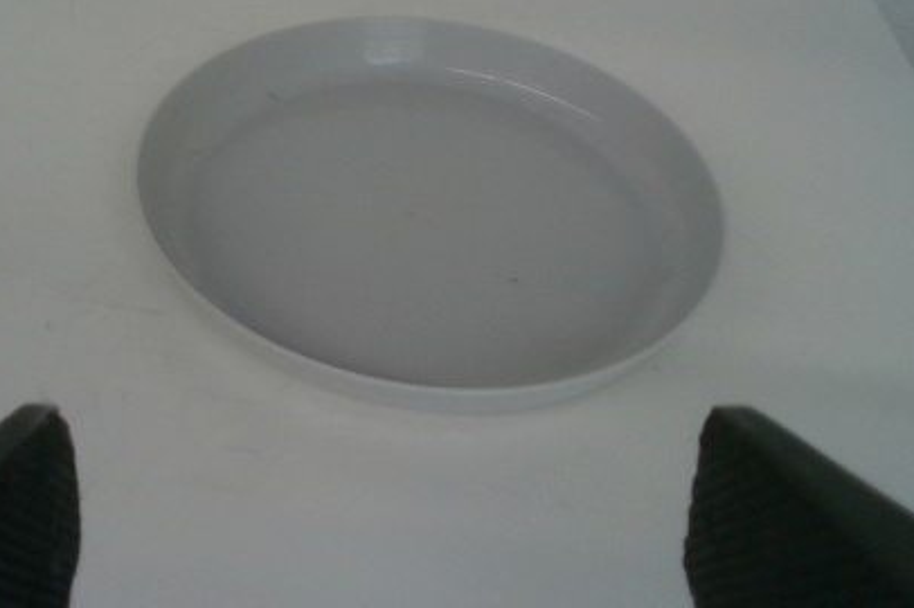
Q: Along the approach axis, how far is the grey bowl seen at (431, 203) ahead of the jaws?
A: Approx. 8.3in.
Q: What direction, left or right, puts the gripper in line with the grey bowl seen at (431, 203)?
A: Confirmed: right.
